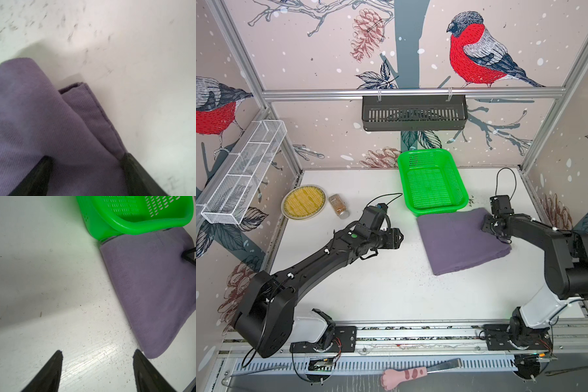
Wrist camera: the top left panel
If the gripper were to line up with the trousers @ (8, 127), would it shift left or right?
left
